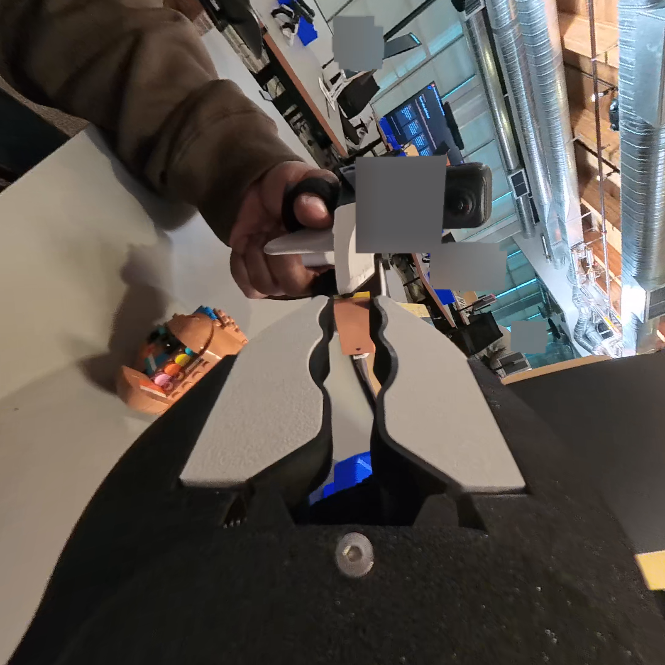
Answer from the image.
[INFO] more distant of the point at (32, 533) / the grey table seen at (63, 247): the grey table seen at (63, 247)
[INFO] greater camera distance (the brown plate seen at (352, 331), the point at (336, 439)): the point at (336, 439)
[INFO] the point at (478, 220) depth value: 23.7 cm
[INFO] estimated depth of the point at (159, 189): 29.6 cm
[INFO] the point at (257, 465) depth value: 6.8 cm
